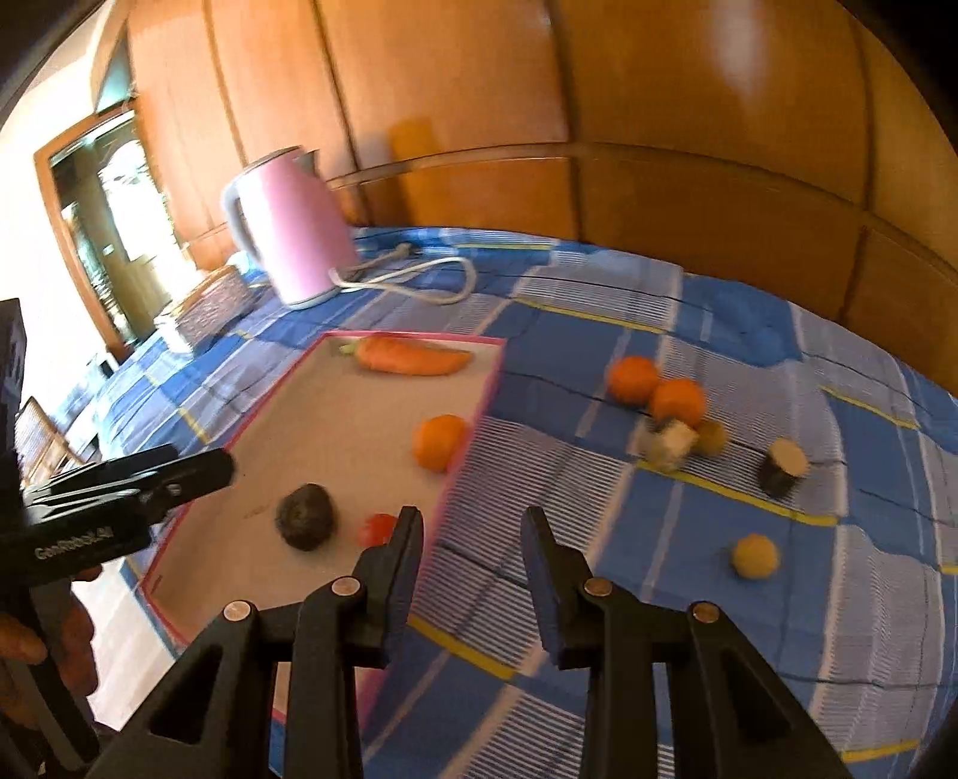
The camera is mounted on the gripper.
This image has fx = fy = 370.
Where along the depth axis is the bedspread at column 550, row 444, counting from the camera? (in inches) 9.9
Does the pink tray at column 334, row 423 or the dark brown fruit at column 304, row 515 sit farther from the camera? pink tray
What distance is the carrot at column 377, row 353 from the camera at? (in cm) 31.4
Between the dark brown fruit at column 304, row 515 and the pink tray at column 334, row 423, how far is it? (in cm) 10.4
